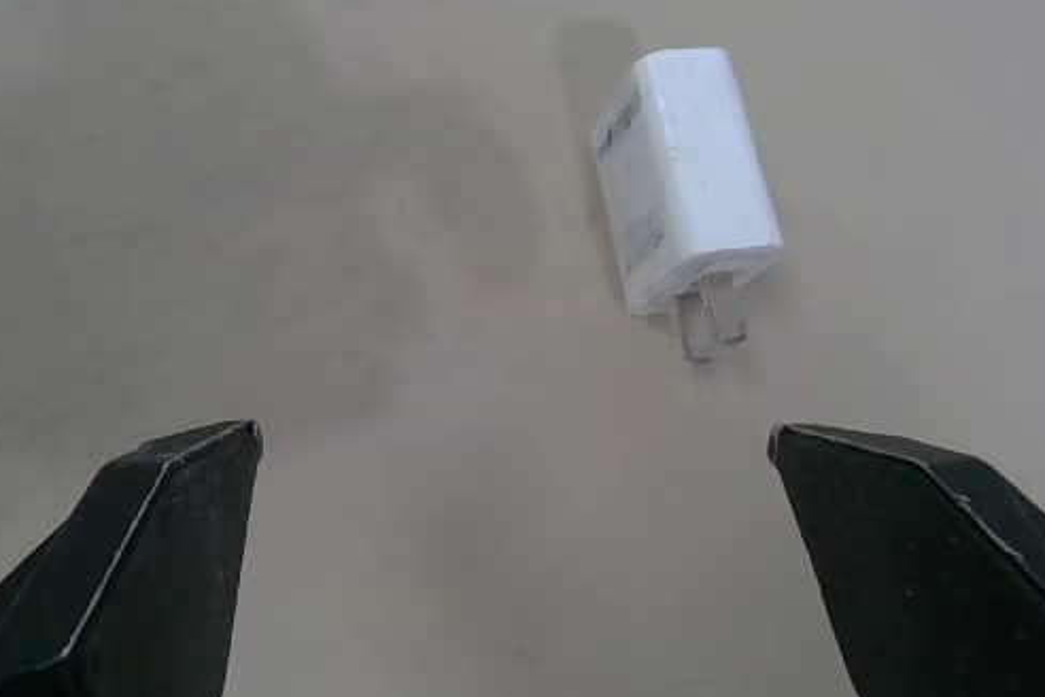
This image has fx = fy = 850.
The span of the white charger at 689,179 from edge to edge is 3.5 centimetres.
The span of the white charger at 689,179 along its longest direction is 6.5 centimetres.
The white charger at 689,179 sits 16.4 centimetres from the camera.
